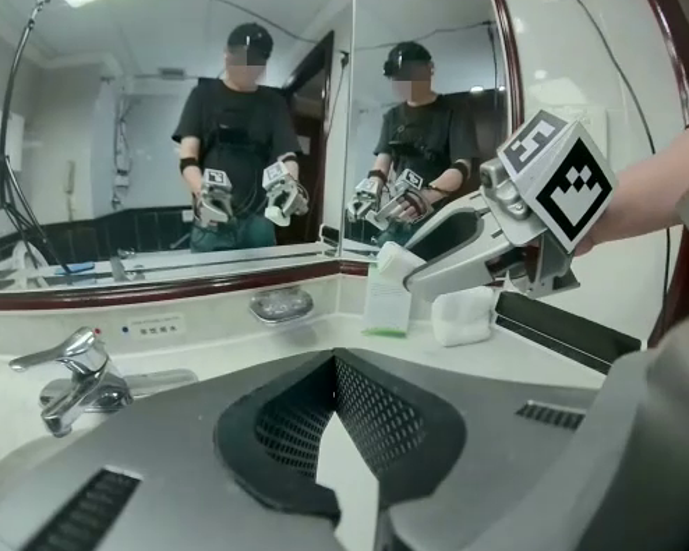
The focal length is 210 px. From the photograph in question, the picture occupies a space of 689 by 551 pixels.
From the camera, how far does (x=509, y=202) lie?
0.134 meters

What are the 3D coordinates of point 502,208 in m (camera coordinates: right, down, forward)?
(0.130, -0.050, 0.144)

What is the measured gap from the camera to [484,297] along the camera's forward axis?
407 millimetres

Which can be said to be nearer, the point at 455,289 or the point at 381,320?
the point at 455,289

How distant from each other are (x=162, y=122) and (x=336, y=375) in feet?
8.483

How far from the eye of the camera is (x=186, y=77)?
42.47 inches

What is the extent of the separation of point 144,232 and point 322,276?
2.442 metres

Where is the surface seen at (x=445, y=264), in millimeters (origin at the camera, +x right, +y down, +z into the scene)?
(84, -8, 166)

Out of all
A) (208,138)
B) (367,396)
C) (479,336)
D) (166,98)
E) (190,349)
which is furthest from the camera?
(166,98)

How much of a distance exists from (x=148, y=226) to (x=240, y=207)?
179.8 centimetres

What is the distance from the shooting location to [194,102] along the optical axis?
0.575 meters

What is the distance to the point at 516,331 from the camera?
41.5cm

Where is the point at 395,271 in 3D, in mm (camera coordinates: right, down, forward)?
(49, -3, 201)

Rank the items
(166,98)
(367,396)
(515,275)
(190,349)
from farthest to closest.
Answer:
(166,98) > (190,349) > (515,275) > (367,396)

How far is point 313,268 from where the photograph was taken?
0.417 metres

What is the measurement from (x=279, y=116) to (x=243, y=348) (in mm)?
970

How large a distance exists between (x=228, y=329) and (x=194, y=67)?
237.5 cm

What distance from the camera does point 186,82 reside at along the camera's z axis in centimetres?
117.4

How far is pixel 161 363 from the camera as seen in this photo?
0.896 ft

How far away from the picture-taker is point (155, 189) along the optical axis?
5.034 feet

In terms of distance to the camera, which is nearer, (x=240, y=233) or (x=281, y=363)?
(x=281, y=363)

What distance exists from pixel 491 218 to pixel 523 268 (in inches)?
2.01

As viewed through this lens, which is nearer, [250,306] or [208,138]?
[250,306]
